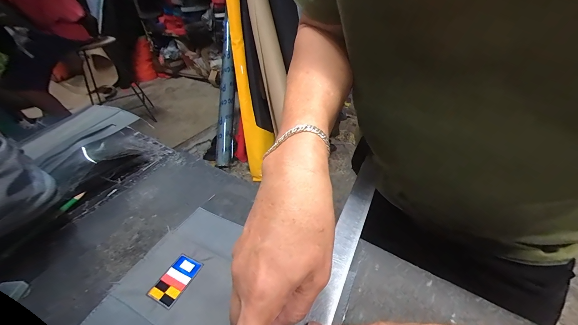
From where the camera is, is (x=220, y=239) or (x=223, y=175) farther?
(x=223, y=175)

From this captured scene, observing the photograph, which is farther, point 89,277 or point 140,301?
point 89,277

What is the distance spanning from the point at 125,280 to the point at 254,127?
151.9 cm

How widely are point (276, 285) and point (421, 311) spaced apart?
15.9 centimetres

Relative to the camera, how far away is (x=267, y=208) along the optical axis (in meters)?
0.18

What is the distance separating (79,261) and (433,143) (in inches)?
17.62

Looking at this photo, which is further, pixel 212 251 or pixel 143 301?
pixel 212 251

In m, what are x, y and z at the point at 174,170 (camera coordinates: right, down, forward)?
(-0.196, 0.013, 0.417)

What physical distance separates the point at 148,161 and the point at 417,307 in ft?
1.59

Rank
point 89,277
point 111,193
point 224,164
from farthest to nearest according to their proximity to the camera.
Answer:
point 224,164, point 111,193, point 89,277

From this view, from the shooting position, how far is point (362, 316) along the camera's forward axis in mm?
227

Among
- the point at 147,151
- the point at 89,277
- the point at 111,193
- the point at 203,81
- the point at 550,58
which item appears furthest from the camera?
the point at 203,81

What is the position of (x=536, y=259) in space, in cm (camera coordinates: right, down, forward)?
(34.9, 13.6, 34.4)

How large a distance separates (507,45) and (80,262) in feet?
1.57

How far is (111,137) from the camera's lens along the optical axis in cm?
41.9

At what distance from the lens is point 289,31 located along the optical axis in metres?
1.68

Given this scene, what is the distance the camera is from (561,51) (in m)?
0.17

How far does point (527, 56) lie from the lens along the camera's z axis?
18.2cm

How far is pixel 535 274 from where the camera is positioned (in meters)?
0.35

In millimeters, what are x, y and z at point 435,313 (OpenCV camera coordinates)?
(135, 139, 224)

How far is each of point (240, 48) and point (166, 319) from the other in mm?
1659

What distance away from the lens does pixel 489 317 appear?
0.717ft

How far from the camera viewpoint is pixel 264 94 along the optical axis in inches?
67.61
